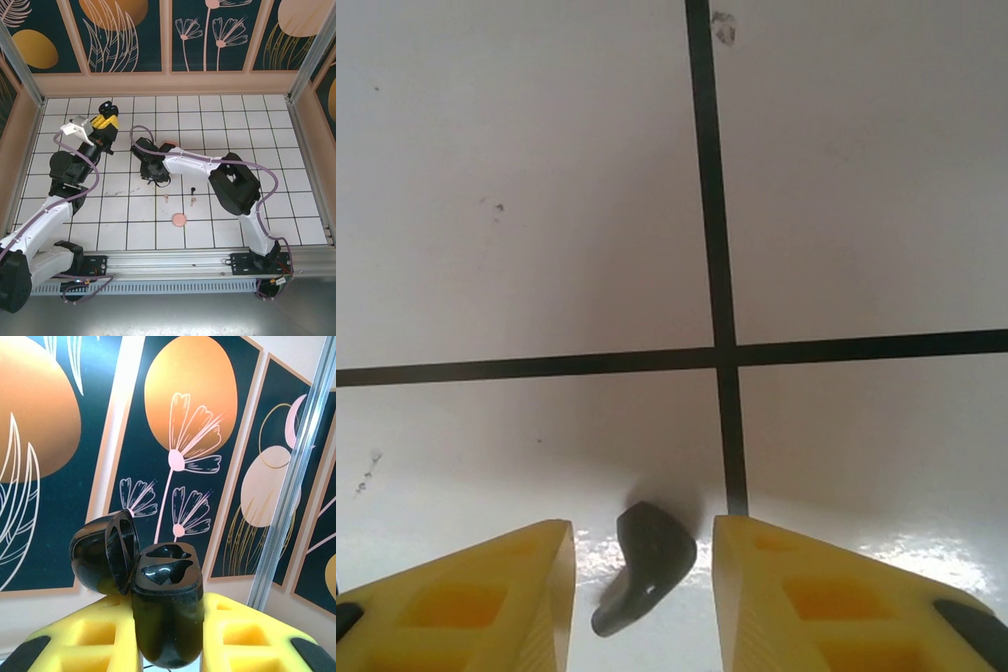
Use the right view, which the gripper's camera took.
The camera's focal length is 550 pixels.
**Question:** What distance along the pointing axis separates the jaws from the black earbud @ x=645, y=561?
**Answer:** about 0.008 meters

